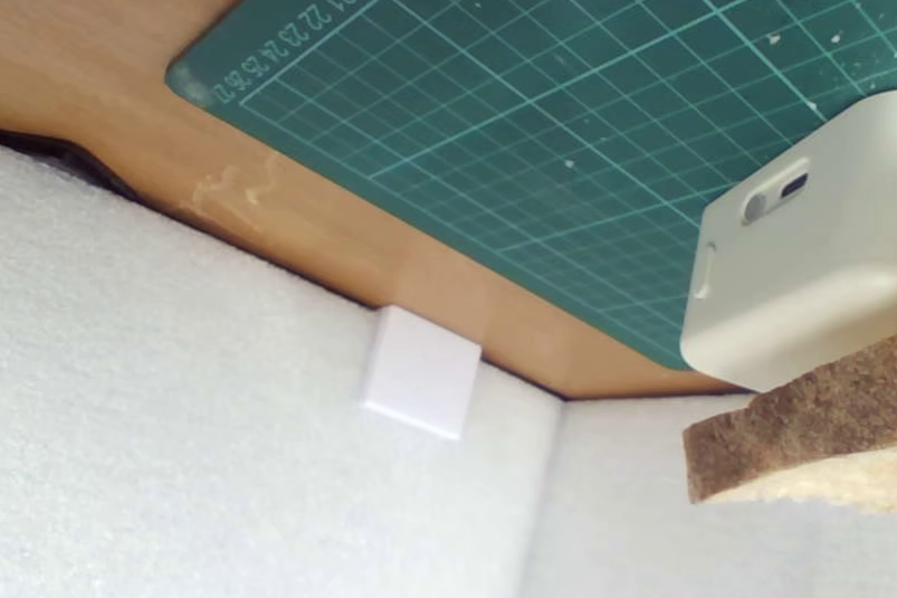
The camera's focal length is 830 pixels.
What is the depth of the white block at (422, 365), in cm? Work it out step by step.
True span: about 6.4 cm
Opposite edges: (408, 422), (433, 324)
Span in pixels = sqrt((433 - 408)^2 + (422 - 324)^2) = 101 px
Depth = focal length * true span / span in pixels = 830 * 6.4 / 101 = 52.6 cm
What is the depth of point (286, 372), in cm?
47.4
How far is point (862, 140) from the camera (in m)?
0.235
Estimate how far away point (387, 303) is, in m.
0.509
